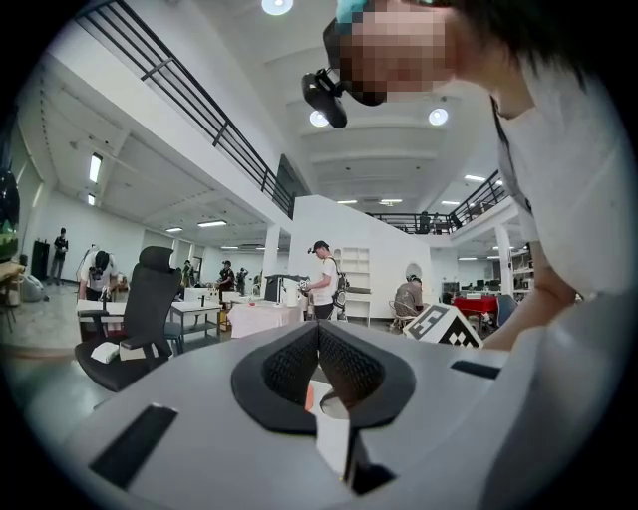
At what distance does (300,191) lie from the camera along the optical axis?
240.68 inches

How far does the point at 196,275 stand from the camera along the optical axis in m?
4.796

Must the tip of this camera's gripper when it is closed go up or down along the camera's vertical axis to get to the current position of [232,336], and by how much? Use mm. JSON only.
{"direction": "down", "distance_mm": 866}

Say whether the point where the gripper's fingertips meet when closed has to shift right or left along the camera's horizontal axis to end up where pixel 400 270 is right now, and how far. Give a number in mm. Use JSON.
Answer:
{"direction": "right", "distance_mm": 1969}

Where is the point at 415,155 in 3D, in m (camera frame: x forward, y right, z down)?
(4.252, 3.462, -3.447)

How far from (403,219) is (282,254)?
4.778 m

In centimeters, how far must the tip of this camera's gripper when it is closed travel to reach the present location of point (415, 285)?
247.6

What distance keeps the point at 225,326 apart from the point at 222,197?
2431 mm

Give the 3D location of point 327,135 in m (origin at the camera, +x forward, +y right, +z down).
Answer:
(4.153, 0.311, -3.788)

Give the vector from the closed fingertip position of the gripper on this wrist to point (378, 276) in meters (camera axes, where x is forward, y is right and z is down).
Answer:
(3.283, 1.423, 0.517)

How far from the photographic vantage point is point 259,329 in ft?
4.476

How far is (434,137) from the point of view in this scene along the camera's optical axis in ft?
11.159

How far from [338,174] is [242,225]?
167.46 inches

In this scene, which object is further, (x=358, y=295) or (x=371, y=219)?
(x=371, y=219)

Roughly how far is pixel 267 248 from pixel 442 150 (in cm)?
645.2

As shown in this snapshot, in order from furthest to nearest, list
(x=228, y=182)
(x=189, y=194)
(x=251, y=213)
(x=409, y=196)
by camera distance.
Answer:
(x=409, y=196) > (x=251, y=213) > (x=189, y=194) > (x=228, y=182)

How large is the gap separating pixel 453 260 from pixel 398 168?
4.235 m

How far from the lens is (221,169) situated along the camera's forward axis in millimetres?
1849

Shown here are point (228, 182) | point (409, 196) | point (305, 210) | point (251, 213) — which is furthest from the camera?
point (409, 196)

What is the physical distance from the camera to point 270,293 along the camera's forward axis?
2.564 meters

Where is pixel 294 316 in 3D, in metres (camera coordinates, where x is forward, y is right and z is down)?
(1.648, -0.269, 0.741)

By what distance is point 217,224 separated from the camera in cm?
338.7

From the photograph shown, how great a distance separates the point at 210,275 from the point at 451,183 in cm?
1020.9

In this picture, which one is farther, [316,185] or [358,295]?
[316,185]

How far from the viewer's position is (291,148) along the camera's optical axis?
4.098 m

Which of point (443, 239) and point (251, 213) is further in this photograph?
point (443, 239)

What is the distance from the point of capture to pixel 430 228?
477.0cm
